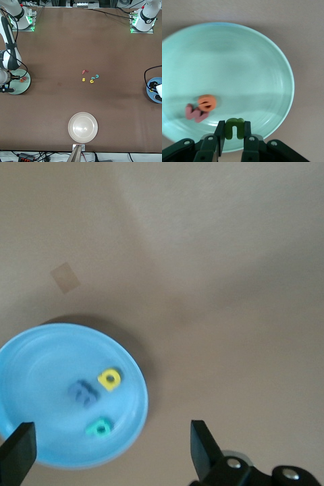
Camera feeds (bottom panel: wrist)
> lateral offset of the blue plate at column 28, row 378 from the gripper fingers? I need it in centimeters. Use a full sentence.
To line the gripper up with the blue plate at column 28, row 378, it needs to move 12.0cm to the left.
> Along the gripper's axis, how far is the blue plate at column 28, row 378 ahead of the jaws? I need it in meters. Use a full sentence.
The forward distance from the fingertips along the tool axis to the blue plate at column 28, row 378 is 0.166m.
